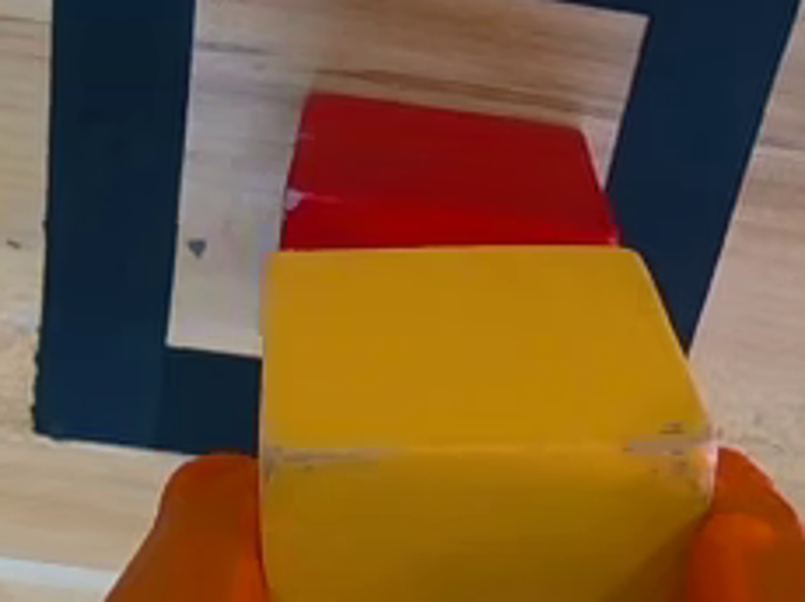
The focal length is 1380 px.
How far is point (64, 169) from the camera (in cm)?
20.3
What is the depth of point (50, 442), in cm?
22.9
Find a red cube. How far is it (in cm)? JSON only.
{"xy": [449, 180], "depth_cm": 17.4}
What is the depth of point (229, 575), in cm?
12.1
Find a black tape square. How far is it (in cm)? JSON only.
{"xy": [120, 78], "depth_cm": 19.6}
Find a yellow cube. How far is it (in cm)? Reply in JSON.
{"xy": [474, 491], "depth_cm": 12.3}
